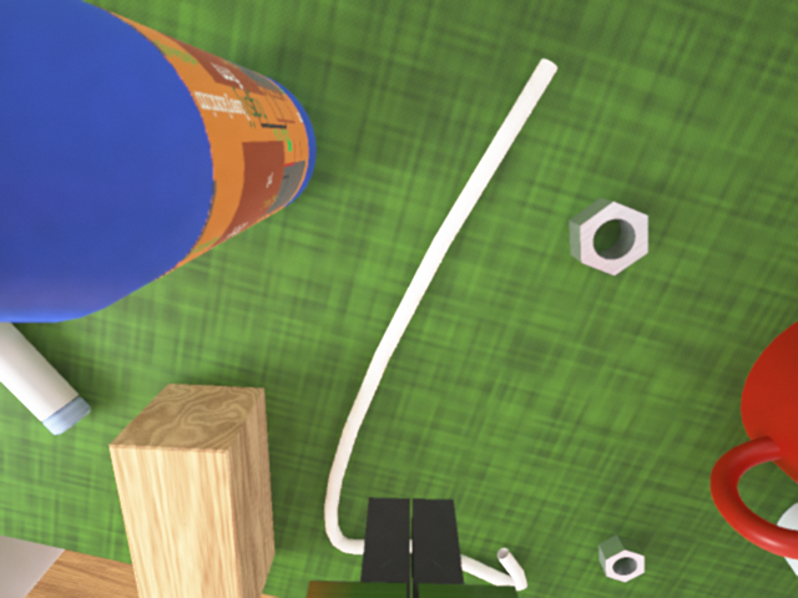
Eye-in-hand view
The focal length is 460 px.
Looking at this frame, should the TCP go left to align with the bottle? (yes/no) yes
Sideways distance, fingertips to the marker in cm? 16.6 to the left
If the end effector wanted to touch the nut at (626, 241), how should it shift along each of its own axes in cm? 8.8 to the right, 6.1 up, 8.2 forward
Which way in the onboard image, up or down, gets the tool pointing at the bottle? up
